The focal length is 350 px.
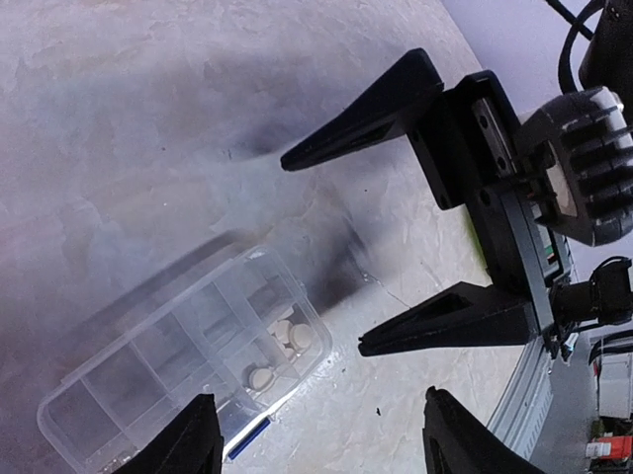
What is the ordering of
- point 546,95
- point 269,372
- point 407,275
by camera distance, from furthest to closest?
1. point 546,95
2. point 407,275
3. point 269,372

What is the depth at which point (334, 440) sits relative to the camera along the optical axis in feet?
0.579

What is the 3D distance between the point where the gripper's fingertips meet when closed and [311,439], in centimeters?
9.4

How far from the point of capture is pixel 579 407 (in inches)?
19.36

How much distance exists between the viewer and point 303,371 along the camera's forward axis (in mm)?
177

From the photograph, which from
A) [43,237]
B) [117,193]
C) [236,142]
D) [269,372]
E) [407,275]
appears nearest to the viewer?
[43,237]

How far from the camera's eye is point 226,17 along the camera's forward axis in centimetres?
20.4

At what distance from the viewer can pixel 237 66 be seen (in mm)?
199

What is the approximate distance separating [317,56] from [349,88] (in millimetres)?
36

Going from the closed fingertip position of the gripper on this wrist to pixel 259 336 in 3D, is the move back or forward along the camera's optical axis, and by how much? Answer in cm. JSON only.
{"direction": "forward", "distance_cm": 7.3}

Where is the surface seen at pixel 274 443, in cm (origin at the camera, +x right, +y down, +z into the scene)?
(-2.2, 10.4, 15.5)

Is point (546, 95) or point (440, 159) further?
point (546, 95)

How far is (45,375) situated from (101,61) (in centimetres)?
15.6

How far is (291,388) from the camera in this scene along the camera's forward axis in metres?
0.170

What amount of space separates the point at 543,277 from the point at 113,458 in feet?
0.651

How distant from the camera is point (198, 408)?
0.082 meters

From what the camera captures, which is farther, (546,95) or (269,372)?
(546,95)

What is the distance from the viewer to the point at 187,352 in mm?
144

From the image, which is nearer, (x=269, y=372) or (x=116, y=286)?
(x=116, y=286)

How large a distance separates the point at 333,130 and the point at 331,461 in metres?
0.175

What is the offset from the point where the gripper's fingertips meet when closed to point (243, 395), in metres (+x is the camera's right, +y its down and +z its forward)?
(-0.037, 0.025, 0.060)

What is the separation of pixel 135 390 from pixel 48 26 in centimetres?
19.5

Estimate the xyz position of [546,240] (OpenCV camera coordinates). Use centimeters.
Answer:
(9.8, 0.1, 12.8)

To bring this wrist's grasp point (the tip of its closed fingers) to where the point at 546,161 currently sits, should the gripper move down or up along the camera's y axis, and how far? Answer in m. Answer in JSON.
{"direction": "up", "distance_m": 0.070}

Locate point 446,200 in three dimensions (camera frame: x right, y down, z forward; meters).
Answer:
(0.070, -0.020, 0.181)

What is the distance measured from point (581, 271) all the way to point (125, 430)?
823 millimetres

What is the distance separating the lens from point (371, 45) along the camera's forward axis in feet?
0.998
